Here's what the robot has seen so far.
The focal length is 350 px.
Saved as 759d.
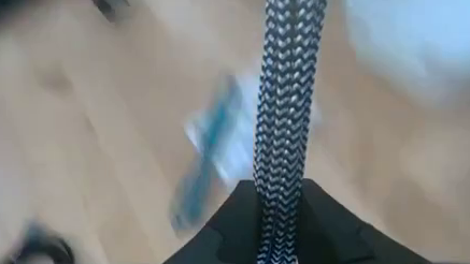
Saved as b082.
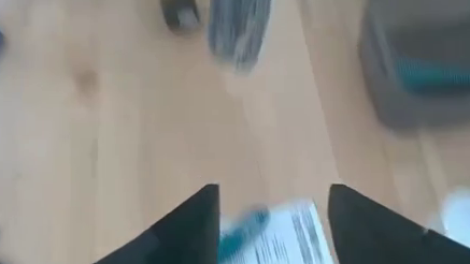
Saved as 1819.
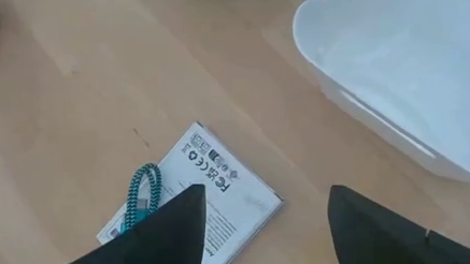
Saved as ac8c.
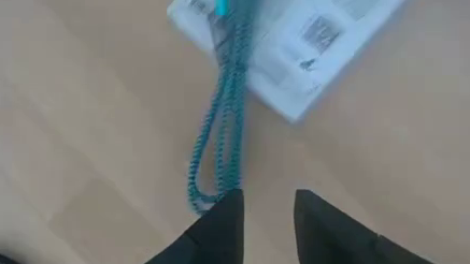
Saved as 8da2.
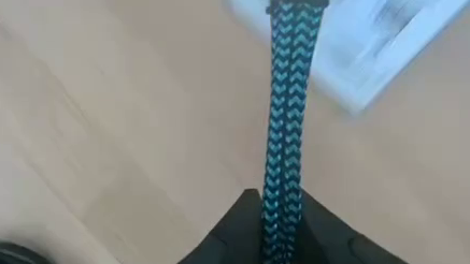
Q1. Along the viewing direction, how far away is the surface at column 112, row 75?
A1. Around 18.4 centimetres

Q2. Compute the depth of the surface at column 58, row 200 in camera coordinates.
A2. Around 19.3 centimetres

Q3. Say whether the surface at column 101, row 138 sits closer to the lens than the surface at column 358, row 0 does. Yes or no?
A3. No

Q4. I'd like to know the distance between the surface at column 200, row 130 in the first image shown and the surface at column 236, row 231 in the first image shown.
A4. Around 29.1 centimetres

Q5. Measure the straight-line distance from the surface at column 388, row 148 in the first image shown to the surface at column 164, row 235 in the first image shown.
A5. Around 22.9 centimetres

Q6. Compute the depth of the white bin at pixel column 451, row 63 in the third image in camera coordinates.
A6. Around 22.6 centimetres

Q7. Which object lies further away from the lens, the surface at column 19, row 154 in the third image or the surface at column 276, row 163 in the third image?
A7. The surface at column 19, row 154 in the third image

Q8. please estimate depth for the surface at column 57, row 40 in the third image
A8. Around 31.9 centimetres

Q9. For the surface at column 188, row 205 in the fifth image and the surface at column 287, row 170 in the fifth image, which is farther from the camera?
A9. The surface at column 188, row 205 in the fifth image

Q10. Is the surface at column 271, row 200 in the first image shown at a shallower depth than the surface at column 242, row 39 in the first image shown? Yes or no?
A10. Yes

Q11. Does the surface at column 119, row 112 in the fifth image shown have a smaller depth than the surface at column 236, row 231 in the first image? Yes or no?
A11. No

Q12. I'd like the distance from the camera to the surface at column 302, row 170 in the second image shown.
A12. Around 33.1 centimetres

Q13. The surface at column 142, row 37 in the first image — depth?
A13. Around 46.6 centimetres

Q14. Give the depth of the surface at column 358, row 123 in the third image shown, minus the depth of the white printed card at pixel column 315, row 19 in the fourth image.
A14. 7.7 centimetres

